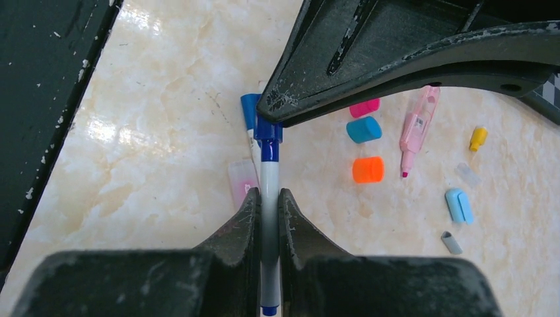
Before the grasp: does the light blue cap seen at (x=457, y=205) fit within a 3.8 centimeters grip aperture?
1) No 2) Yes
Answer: 2) Yes
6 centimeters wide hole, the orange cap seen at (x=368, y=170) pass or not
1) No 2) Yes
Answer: 2) Yes
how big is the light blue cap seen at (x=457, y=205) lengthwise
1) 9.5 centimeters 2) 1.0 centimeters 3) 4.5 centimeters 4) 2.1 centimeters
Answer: 3) 4.5 centimeters
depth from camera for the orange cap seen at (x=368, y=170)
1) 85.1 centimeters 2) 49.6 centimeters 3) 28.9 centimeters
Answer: 3) 28.9 centimeters
